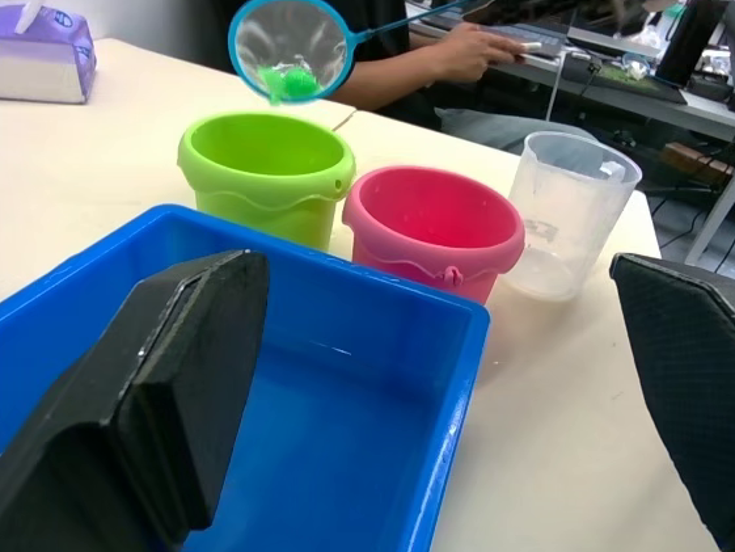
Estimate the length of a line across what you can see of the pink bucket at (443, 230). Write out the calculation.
Real span ~ 11.3 cm
Edge pixels: (347, 199), (521, 255)
Span in the image = sqrt((521 - 347)**2 + (255 - 199)**2) = 183 px
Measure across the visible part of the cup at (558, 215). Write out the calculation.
Real span ~ 8.8 cm
Edge pixels: (511, 192), (606, 239)
Span in the image = sqrt((606 - 511)**2 + (239 - 192)**2) = 106 px
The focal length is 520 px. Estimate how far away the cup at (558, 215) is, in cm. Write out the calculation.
Depth = focal length * real span / span in the image = 520 * 8.8 / 106 = 43.2 cm
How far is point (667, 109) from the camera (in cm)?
103.1
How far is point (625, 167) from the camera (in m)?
0.423
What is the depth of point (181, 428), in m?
0.061
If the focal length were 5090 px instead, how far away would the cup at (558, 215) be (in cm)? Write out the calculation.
Depth = focal length * real span / span in the image = 5090 * 8.8 / 106 = 422.6 cm
